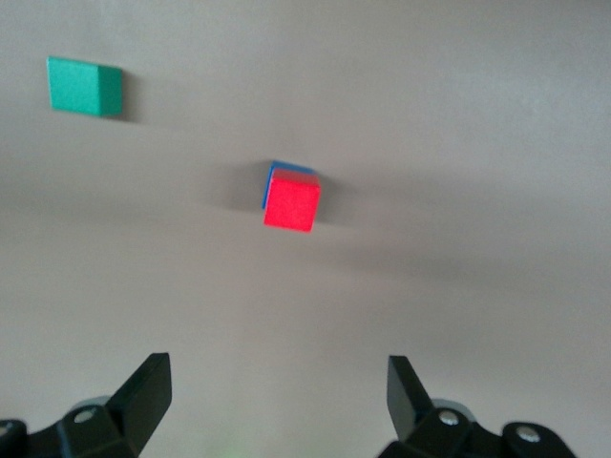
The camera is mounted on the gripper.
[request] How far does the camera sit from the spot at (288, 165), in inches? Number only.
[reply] 17.0
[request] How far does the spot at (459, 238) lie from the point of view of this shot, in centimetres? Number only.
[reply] 48.3
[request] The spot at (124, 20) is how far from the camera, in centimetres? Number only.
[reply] 38.3
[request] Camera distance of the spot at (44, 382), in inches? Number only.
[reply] 21.5
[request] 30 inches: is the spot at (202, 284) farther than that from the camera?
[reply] No
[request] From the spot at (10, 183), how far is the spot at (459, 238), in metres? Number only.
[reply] 0.561
